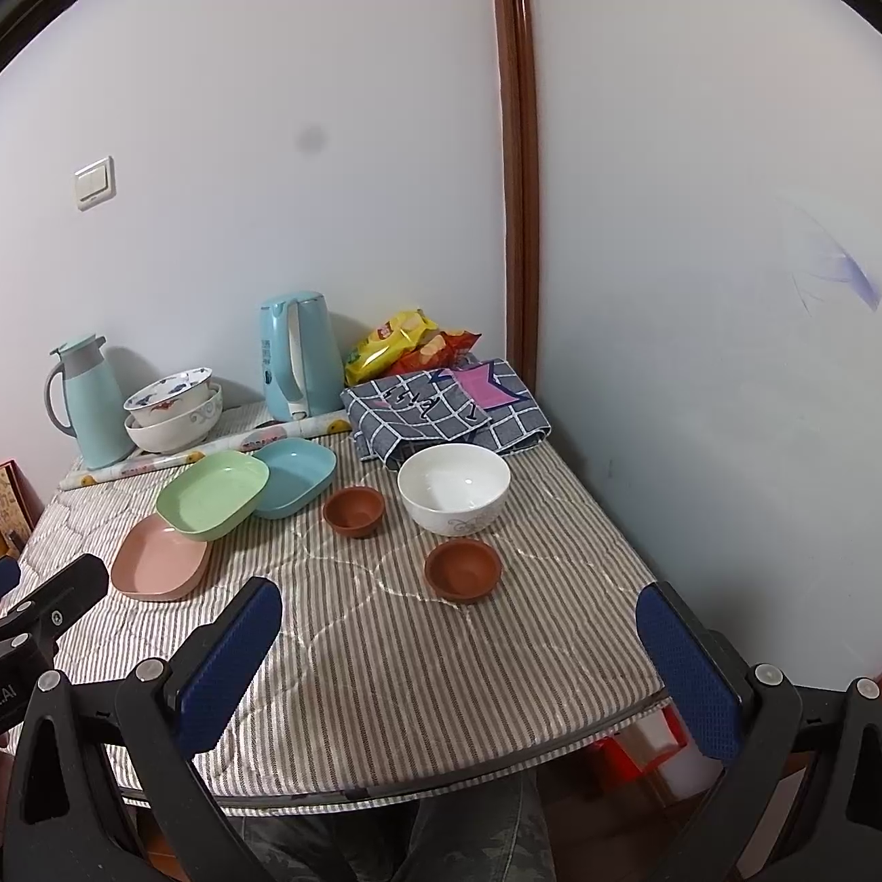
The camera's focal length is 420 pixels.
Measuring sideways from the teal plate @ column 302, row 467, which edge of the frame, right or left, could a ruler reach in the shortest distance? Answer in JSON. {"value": "left"}
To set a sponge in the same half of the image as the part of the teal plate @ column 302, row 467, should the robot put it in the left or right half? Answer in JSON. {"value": "left"}
